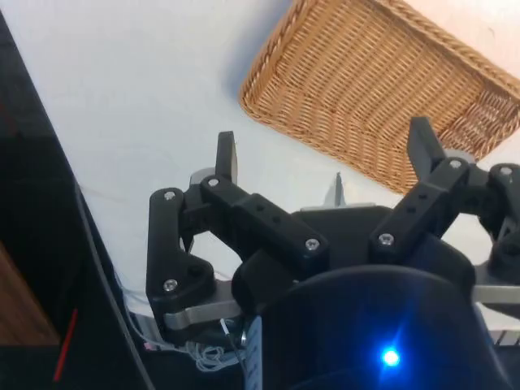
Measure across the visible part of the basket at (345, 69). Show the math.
Physical size ≈ 19.3 cm
Edge pixels: (350, 165), (425, 18)
Size in pixels = √((425 - 350)² + (165 - 18)²) = 165 px
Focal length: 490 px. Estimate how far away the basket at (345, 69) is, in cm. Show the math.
Depth = focal length × physical size / size in pixels = 490 × 19.3 / 165 = 57.3 cm
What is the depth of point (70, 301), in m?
1.184
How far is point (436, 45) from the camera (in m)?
0.545
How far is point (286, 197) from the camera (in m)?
0.737
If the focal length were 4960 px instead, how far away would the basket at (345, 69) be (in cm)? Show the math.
Depth = focal length × physical size / size in pixels = 4960 × 19.3 / 165 = 580.2 cm
